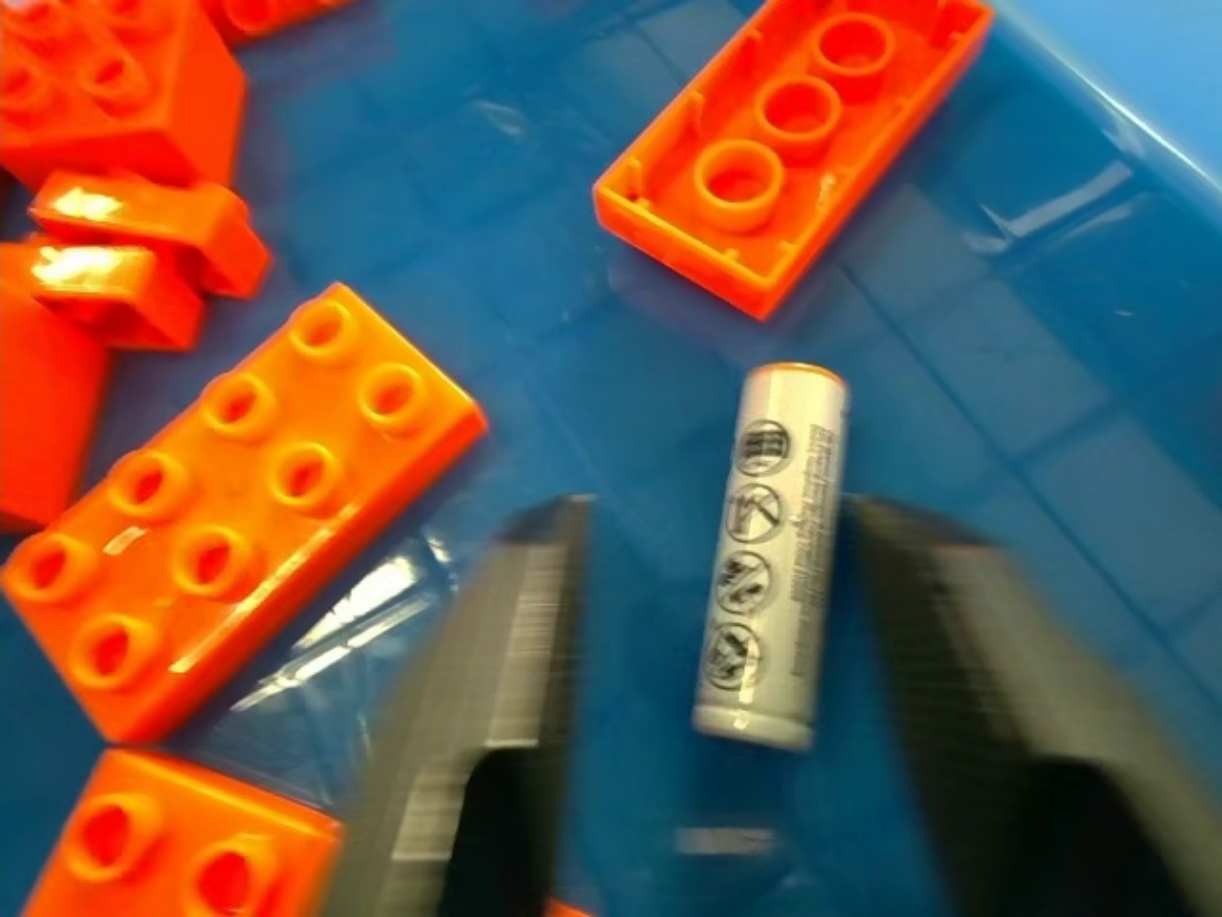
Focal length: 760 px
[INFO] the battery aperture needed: 1.5 cm.
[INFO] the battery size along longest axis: 5.0 cm.
